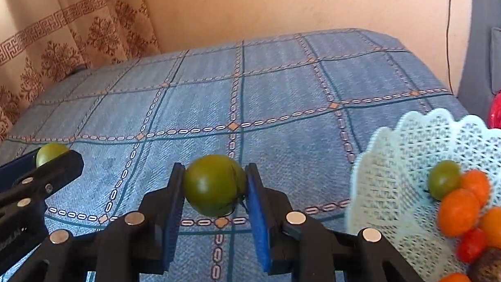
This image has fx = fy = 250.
How wide is the green fruit at x=214, y=180, so I know how far to open the claw?
approximately 2.7 centimetres
If you measured straight from the pale blue lattice basket at x=390, y=199 to the green fruit at x=214, y=180 with a ruler, what would you get?
approximately 14.9 centimetres
Report the depth value at the pale blue lattice basket.
approximately 15.1 centimetres
